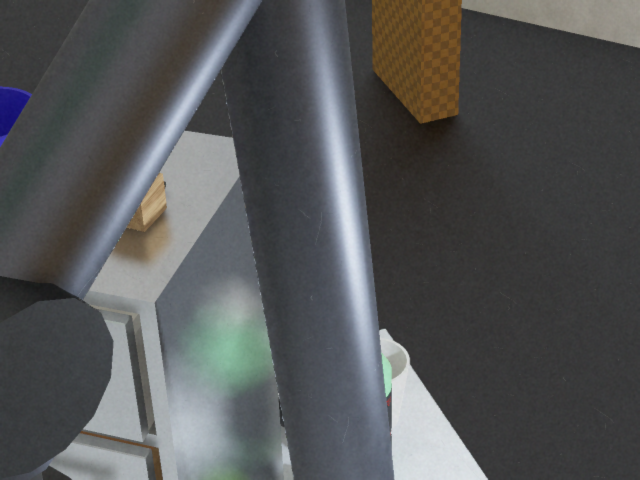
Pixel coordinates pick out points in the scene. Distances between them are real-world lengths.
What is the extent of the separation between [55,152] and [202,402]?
1.670ft

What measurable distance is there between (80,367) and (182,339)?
0.390 meters

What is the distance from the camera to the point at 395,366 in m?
1.496

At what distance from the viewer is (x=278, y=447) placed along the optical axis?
1375mm

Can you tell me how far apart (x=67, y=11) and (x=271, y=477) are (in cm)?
275.3

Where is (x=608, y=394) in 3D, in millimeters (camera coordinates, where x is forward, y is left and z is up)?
(2529, -536, -287)

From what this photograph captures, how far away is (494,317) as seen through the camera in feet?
8.926

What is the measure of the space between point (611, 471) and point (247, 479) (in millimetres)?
1238

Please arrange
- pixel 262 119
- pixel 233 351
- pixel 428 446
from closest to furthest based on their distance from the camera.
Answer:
pixel 262 119 < pixel 233 351 < pixel 428 446

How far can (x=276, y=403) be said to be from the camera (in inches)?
52.88

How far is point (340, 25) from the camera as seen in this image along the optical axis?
2.460 feet

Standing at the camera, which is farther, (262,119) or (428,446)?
(428,446)

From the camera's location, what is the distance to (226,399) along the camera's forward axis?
3.915ft

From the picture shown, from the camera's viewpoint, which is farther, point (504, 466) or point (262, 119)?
point (504, 466)

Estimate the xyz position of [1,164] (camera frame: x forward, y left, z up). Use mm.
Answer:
(668, 157, 37)

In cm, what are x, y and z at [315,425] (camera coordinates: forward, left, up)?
(92.8, 0.3, -12.7)

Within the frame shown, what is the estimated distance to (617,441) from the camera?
2430 millimetres

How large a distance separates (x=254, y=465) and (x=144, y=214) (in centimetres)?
34.6

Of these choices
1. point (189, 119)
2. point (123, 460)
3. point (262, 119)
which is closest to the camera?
point (189, 119)

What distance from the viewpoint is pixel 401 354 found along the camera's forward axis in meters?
1.481

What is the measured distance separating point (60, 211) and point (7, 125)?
0.472 meters

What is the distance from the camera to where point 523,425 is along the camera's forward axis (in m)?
2.471

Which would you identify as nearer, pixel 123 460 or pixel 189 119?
pixel 189 119
